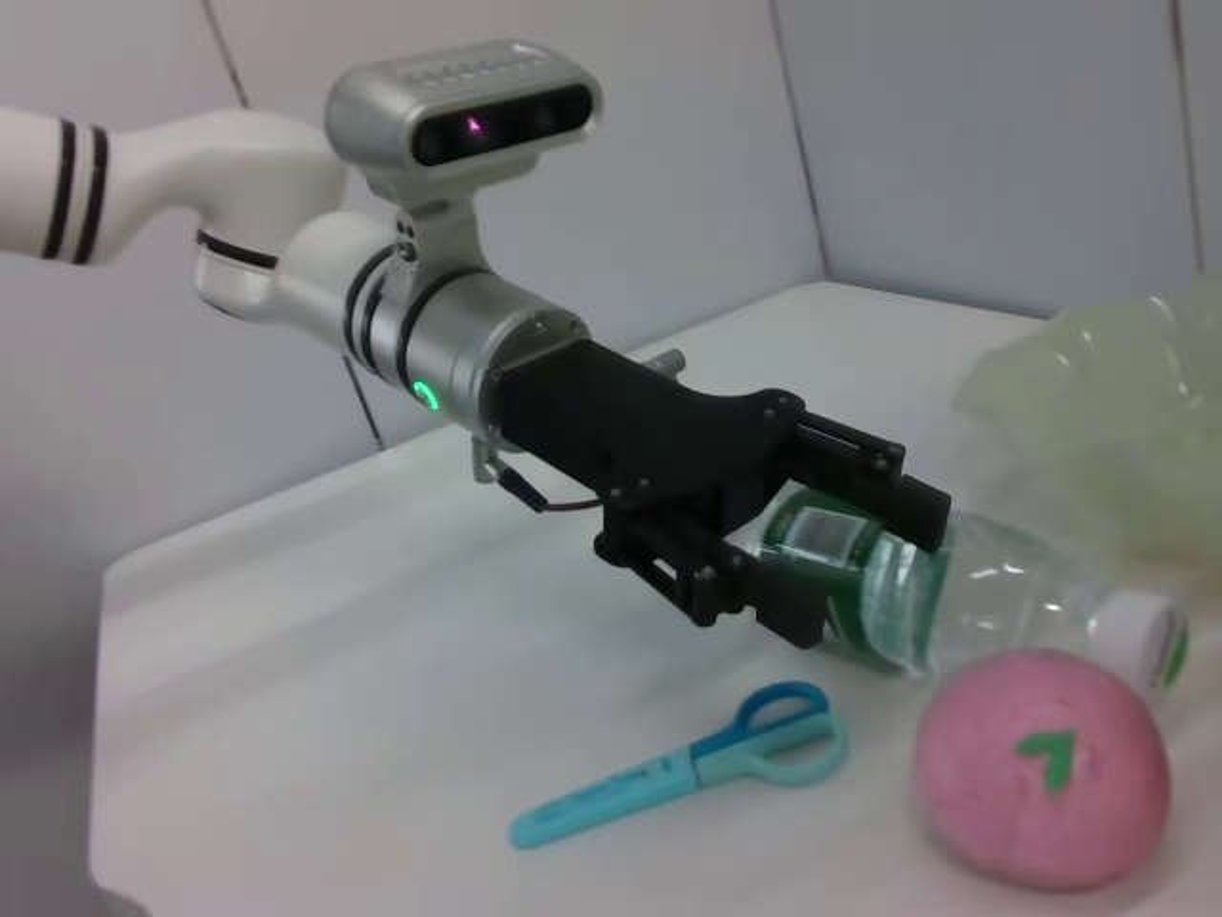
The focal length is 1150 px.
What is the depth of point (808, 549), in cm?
44.3
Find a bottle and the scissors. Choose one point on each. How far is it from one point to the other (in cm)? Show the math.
Bottle: at (923, 612), depth ≈ 40.2 cm
Scissors: at (736, 753), depth ≈ 41.0 cm
Offset across the image ≈ 8.2 cm
Depth offset = 41.0 - 40.2 = 0.8 cm
Straight-line distance = √(offset across the image² + depth offset²) = √(8.2² + 0.8²) = 8.2 cm
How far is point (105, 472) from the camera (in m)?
0.813
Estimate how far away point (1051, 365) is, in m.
0.560
